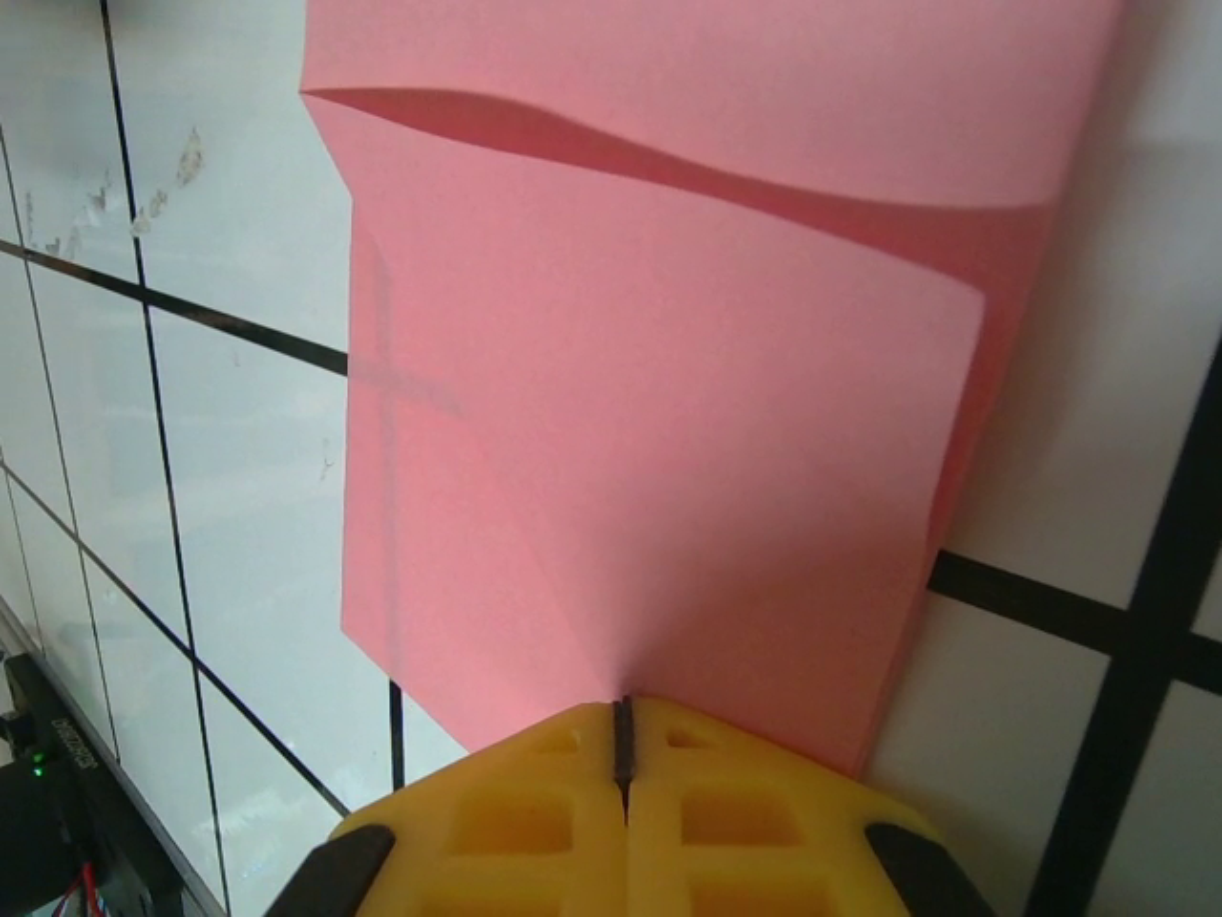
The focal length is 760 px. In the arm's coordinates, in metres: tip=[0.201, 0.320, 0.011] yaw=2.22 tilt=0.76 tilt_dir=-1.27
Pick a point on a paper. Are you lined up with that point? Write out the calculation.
Paper: pixel (694, 258)
Going straight down, the gripper lands at: (642, 734)
Gap right in the picture ≈ 0.011 m
Gap up in the picture ≈ 0.057 m
Picture right, in the arm's axes = (cos(yaw), sin(yaw)) = (cos(2.22), sin(2.22)) = (-0.605, 0.797)
Picture up, in the arm's axes = (-sin(yaw), cos(yaw)) = (-0.797, -0.605)
Move = gap right × picture right + gap up × picture up = 0.011 × (-0.605, 0.797) + 0.057 × (-0.797, -0.605) = (-0.052, -0.026) m
New position = tip + move = (0.201, 0.320) + (-0.052, -0.026) = (0.149, 0.294) m
Length of the move = √((-0.052)² + (-0.026)²) = 0.058 m
Lined up (within 0.02 m)? 0.058 ≥ 0.02, so no
